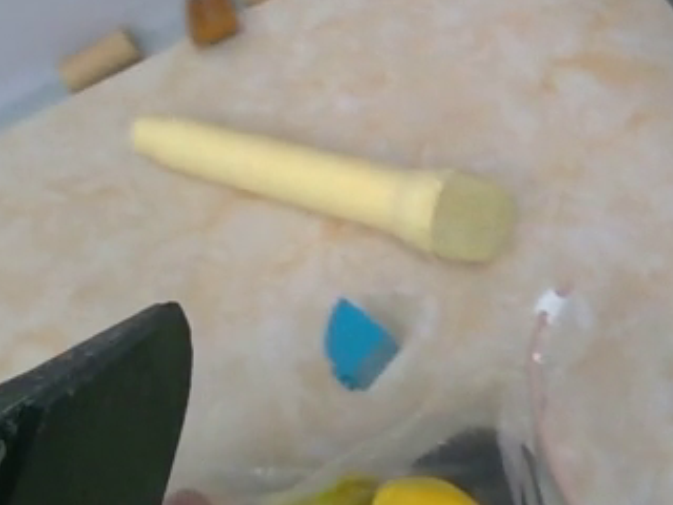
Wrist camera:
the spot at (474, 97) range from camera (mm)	535
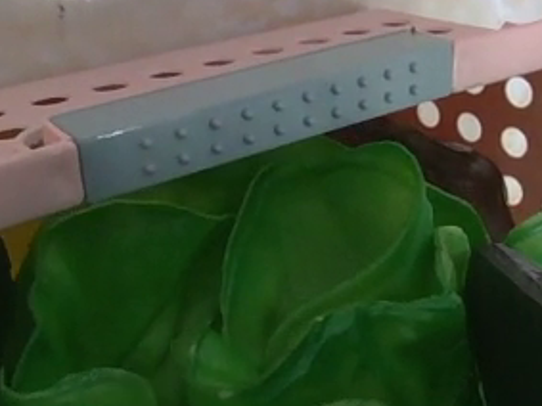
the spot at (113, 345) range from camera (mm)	138
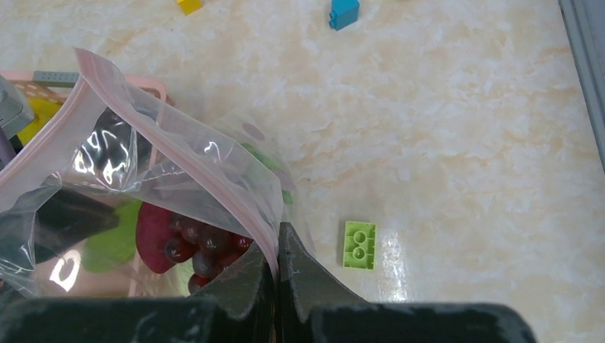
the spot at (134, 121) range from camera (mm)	111
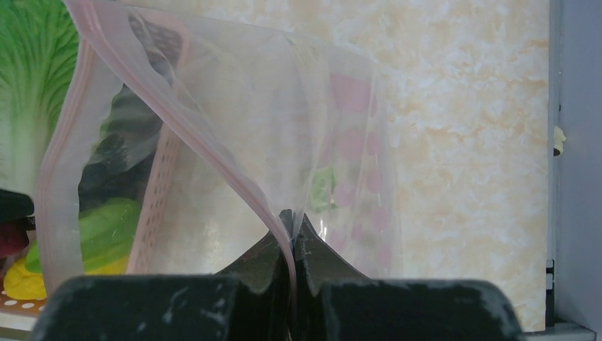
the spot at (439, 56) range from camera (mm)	371
